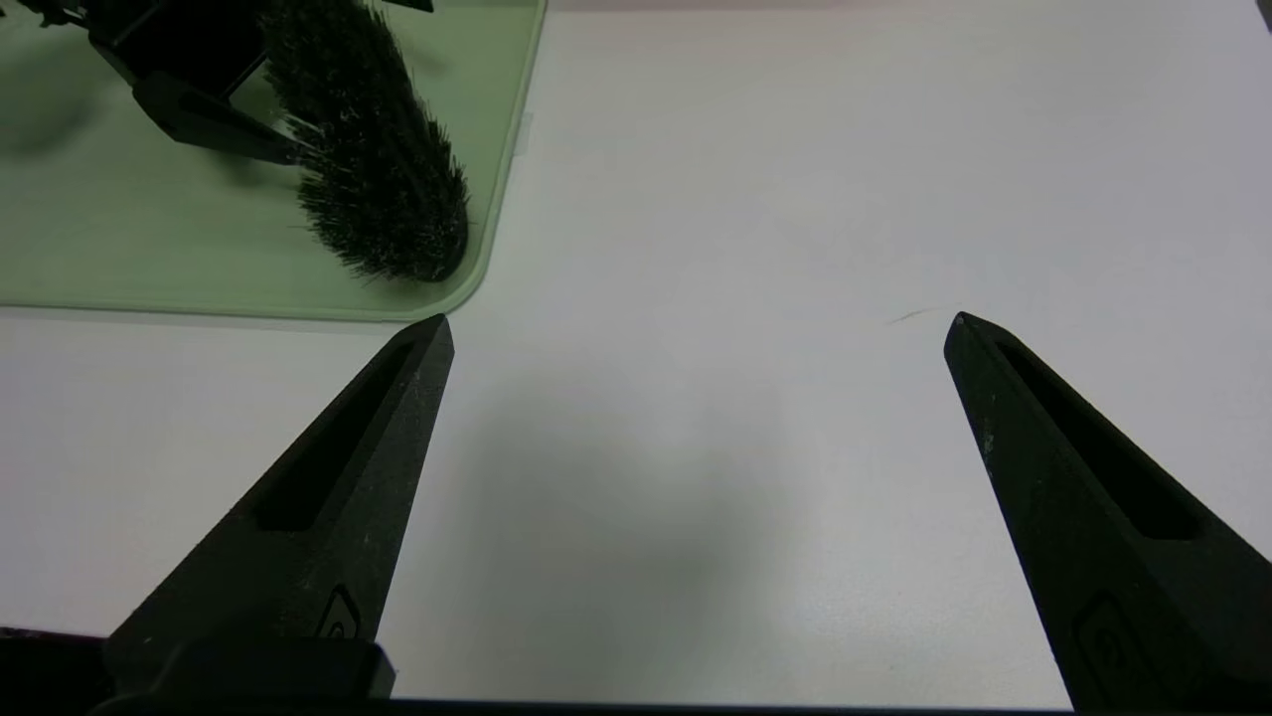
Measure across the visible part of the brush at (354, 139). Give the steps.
True size ≈ 5.7 cm
Endpoints: (300, 154), (434, 118)
Apparent size = √((434 − 300)² + (154 − 118)²) = 139 px
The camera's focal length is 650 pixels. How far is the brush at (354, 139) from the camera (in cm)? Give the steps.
Distance = focal length × true size ÷ apparent size = 650 × 5.7 ÷ 139 = 26.7 cm
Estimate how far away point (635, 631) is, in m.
0.246
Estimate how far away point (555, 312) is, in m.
0.306
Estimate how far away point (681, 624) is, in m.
0.246
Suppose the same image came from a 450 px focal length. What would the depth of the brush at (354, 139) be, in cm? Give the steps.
Distance = focal length × true size ÷ apparent size = 450 × 5.7 ÷ 139 = 18.5 cm
